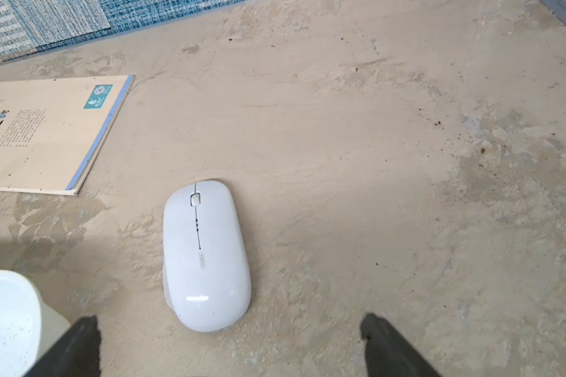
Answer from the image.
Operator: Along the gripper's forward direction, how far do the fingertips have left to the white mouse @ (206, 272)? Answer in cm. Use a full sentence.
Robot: The remaining forward travel before the fingers are even with the white mouse @ (206, 272) is 12 centimetres.
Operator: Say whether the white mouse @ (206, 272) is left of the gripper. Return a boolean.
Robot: True
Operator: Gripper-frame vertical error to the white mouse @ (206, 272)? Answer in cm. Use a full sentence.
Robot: The TCP, moving up or down in the gripper's frame to center on the white mouse @ (206, 272), needs to go 10 centimetres down.
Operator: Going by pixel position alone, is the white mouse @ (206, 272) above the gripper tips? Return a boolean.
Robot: True.
